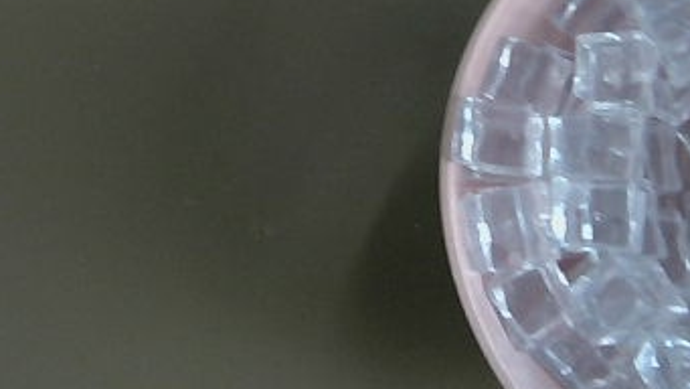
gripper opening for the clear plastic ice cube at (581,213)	0.8 in
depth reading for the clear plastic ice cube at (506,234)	11.1 in
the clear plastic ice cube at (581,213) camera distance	11.8 in
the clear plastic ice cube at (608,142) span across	0.9 in
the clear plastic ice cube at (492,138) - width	0.9 in
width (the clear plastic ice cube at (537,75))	0.7 in
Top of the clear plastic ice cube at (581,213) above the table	2.5 in
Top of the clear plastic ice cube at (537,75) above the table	3.6 in
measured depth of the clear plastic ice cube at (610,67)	11.7 in
